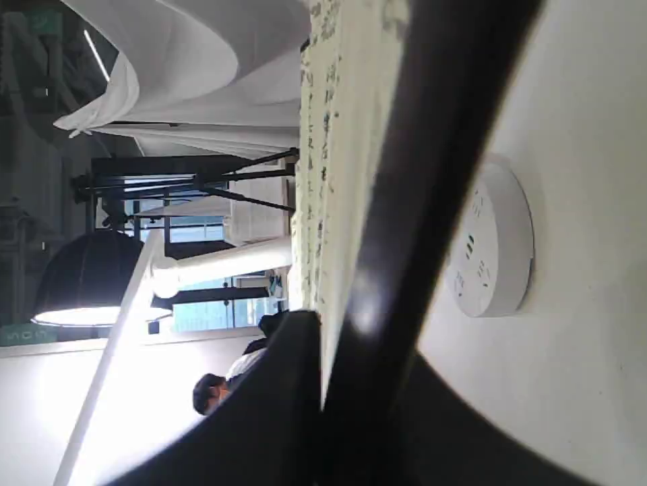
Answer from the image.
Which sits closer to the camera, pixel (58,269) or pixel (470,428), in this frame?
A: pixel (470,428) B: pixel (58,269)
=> A
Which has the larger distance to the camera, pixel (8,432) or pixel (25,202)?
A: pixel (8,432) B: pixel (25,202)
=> B
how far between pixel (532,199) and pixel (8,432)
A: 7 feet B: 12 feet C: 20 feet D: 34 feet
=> B
